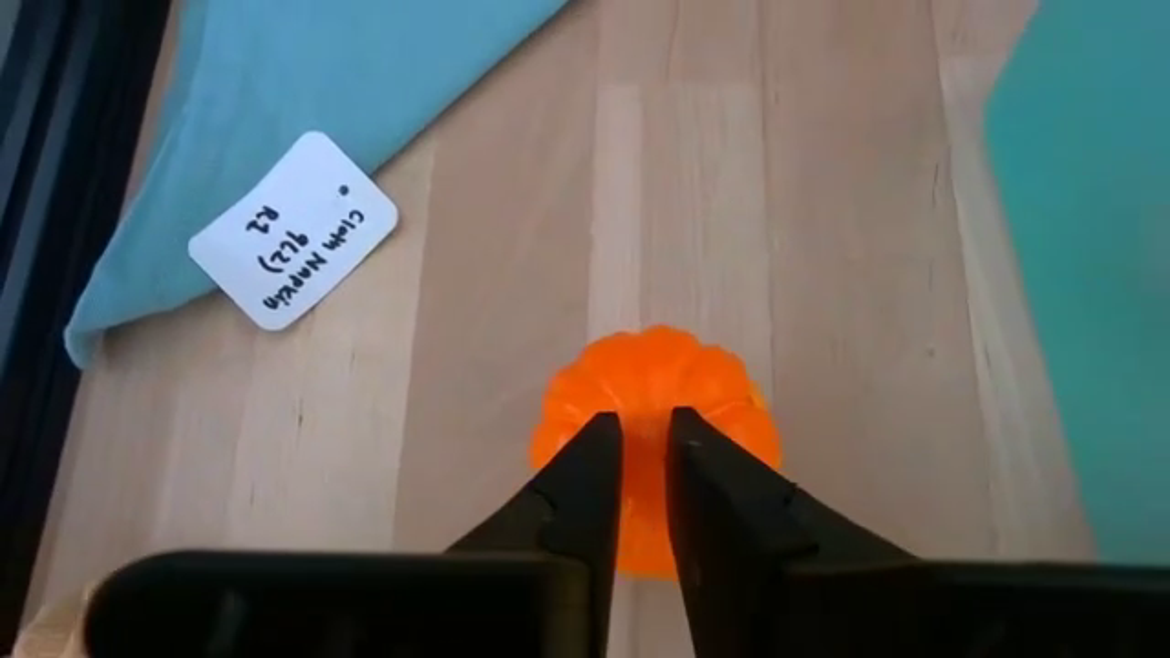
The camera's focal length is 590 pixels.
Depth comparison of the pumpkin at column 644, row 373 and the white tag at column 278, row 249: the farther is the white tag.
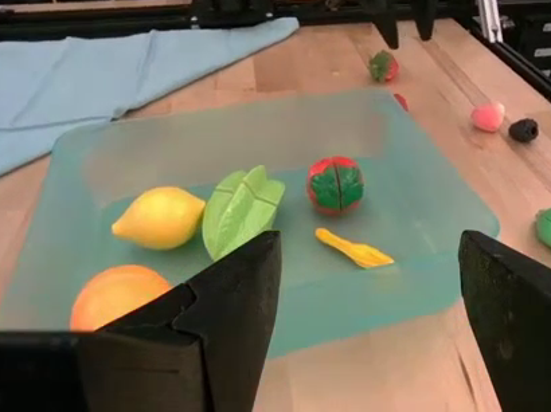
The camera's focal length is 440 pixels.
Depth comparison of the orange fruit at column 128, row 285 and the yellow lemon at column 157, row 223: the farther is the yellow lemon.
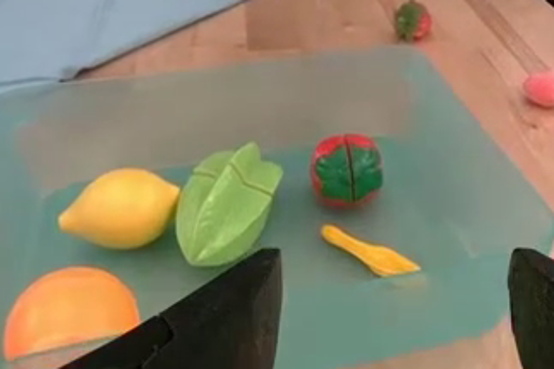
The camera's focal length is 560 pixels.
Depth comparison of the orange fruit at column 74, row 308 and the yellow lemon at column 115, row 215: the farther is the yellow lemon.
